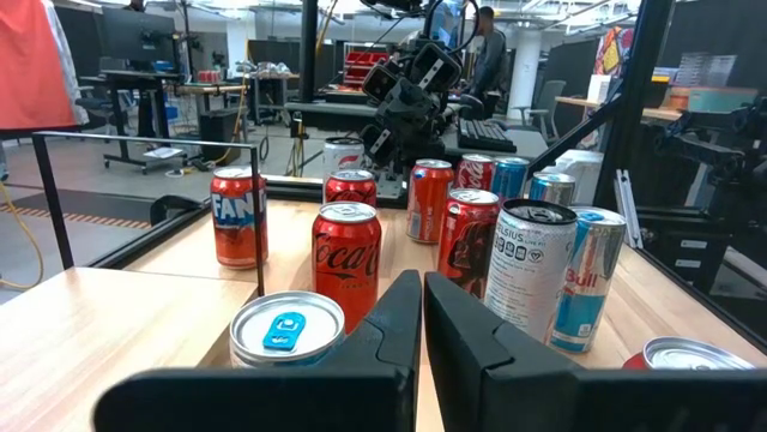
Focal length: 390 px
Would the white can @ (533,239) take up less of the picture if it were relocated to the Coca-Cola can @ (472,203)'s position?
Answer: Yes.
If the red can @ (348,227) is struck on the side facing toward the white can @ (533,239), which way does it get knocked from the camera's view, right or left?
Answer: Left.
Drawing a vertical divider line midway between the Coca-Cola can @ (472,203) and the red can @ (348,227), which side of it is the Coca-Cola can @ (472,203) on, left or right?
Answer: Right.
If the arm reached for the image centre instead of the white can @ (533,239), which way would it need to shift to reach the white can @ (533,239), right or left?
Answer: Right.
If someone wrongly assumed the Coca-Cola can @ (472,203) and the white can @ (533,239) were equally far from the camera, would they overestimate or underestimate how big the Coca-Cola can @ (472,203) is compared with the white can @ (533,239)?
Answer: Underestimate.
